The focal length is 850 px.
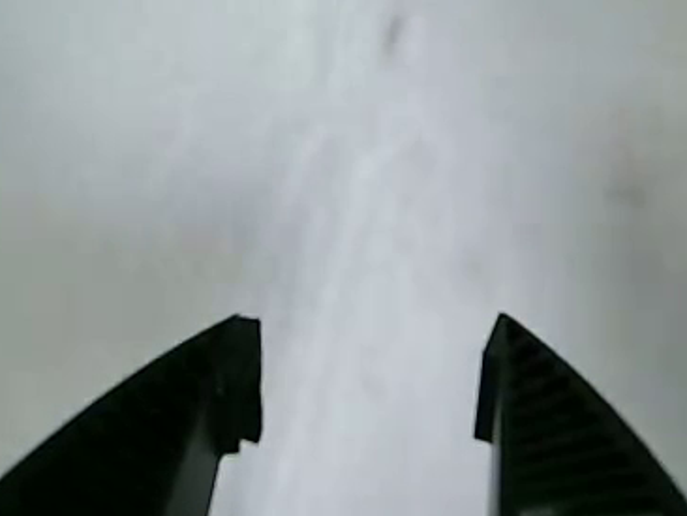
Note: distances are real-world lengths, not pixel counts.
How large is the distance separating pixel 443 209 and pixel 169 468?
13.0 centimetres

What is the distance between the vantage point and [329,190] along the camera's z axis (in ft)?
0.723

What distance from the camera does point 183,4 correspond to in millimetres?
238

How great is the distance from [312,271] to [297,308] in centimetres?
1.0

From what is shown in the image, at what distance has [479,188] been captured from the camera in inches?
8.52

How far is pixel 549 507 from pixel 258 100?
15.9 cm

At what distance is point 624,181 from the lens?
21.3 centimetres

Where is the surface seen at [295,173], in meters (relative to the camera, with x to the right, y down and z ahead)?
(-0.013, -0.022, 0.223)

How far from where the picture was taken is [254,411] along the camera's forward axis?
0.131 meters

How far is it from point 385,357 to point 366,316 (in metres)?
0.011

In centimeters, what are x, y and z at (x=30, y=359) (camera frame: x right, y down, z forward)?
(-8.2, 2.6, 21.9)

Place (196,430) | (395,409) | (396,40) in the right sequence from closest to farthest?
(196,430)
(395,409)
(396,40)

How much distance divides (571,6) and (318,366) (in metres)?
0.115

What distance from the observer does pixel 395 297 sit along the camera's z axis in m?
0.212

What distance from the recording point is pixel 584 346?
0.673 feet

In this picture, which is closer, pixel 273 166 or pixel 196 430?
pixel 196 430

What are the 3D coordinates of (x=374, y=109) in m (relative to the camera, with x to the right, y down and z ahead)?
(0.008, -0.039, 0.224)

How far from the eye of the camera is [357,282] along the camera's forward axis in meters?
0.214

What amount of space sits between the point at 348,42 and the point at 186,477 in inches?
6.06

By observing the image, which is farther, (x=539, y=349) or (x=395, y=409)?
(x=395, y=409)

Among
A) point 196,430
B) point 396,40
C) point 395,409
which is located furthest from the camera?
point 396,40

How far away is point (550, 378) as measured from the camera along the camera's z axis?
119mm

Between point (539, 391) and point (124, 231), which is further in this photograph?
point (124, 231)
